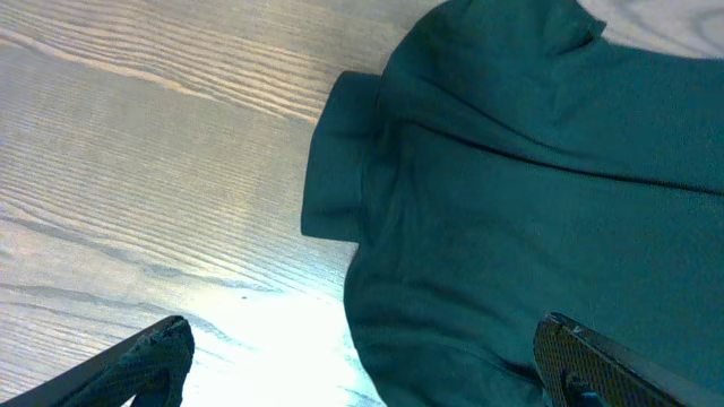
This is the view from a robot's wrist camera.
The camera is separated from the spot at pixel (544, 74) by 0.42 m.
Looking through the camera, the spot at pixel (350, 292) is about 0.39 m away.
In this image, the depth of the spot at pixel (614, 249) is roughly 0.40 m.
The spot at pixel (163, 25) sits 0.42 m from the camera.
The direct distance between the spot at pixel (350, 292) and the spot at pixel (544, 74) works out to 0.33 m.
